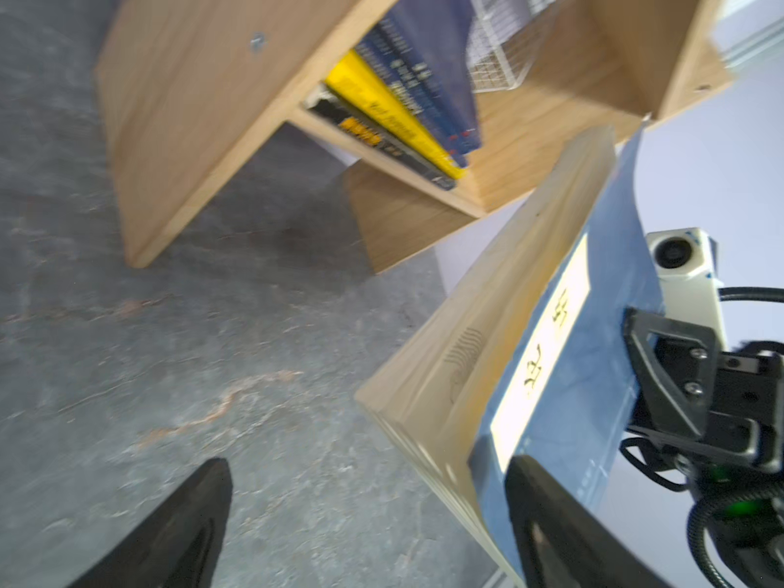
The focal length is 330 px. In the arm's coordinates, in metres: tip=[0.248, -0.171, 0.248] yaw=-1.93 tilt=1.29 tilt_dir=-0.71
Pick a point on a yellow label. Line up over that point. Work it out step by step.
Yellow label: at (567, 301)
Where the gripper would land: (82, 530)
Gap right in the image ≈ 0.062 m
Gap up in the image ≈ 0.064 m
Image right, in the arm's axes = (cos(yaw), sin(yaw)) = (cos(-1.93), sin(-1.93)) = (-0.352, -0.936)
Image up, in the arm's axes = (-sin(yaw), cos(yaw)) = (0.936, -0.352)
Move = gap right * image right + gap up * image up = 0.062 * (-0.352, -0.936) + 0.064 * (0.936, -0.352) = (0.038, -0.081) m
Goal = tip + move = (0.248, -0.171) + (0.038, -0.081) = (0.286, -0.252) m
Distance to move = sqrt(0.038^2 + (-0.081)^2) = 0.089 m
Lined up to begin with (within 0.02 m)? 0.089 >= 0.02, so no
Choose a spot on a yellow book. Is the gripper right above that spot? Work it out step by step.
Yellow book: at (354, 82)
Where the gripper would land: (82, 530)
Gap right in the image ≈ -0.022 m, after correcting for the viewing angle (in raw pixels, the point is right of the landing spot)
Gap up in the image ≈ 0.178 m
Image right, in the arm's axes = (cos(yaw), sin(yaw)) = (cos(-1.93), sin(-1.93)) = (-0.352, -0.936)
Image up, in the arm's axes = (-sin(yaw), cos(yaw)) = (0.936, -0.352)
Move = gap right * image right + gap up * image up = -0.022 * (-0.352, -0.936) + 0.178 * (0.936, -0.352) = (0.174, -0.042) m
Goal = tip + move = (0.248, -0.171) + (0.174, -0.042) = (0.422, -0.213) m
Distance to move = sqrt(0.174^2 + (-0.042)^2) = 0.179 m
Lined up (within 0.02 m)? 0.179 >= 0.02, so no
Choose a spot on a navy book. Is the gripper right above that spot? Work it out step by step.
Navy book: at (426, 27)
Where the gripper would land: (82, 530)
Gap right in the image ≈ 0.005 m
Gap up in the image ≈ 0.245 m
Image right, in the arm's axes = (cos(yaw), sin(yaw)) = (cos(-1.93), sin(-1.93)) = (-0.352, -0.936)
Image up, in the arm's axes = (-sin(yaw), cos(yaw)) = (0.936, -0.352)
Move = gap right * image right + gap up * image up = 0.005 * (-0.352, -0.936) + 0.245 * (0.936, -0.352) = (0.228, -0.091) m
Goal = tip + move = (0.248, -0.171) + (0.228, -0.091) = (0.476, -0.262) m
Distance to move = sqrt(0.228^2 + (-0.091)^2) = 0.245 m
Lined up (within 0.02 m)? 0.245 >= 0.02, so no
